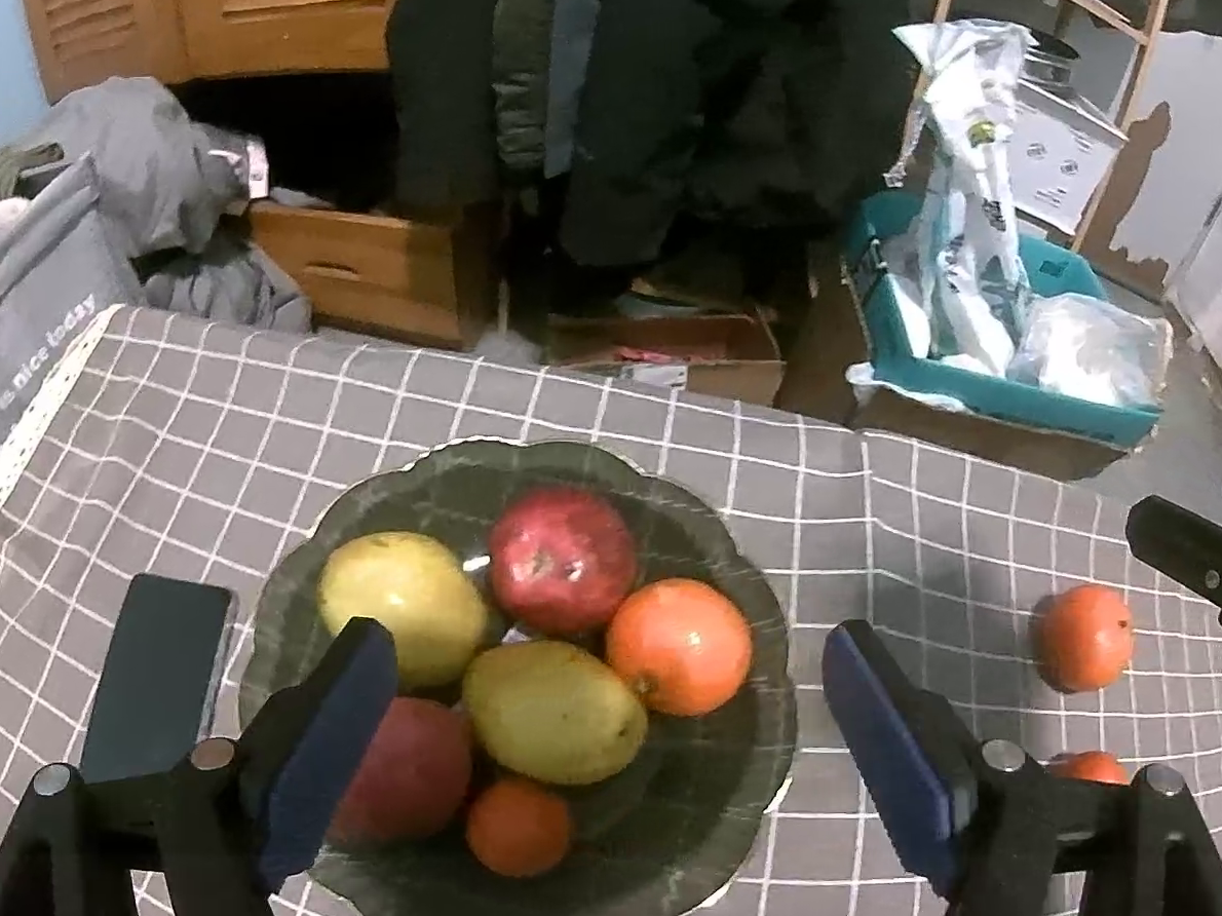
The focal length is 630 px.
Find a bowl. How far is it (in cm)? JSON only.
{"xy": [670, 829], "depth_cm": 24.8}
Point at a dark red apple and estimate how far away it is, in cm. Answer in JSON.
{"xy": [561, 550], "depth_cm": 26.6}
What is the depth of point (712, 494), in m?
0.348
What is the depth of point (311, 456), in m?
0.348
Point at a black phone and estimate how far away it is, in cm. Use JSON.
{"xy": [161, 671], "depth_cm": 25.6}
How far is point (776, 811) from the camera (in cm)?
24.5
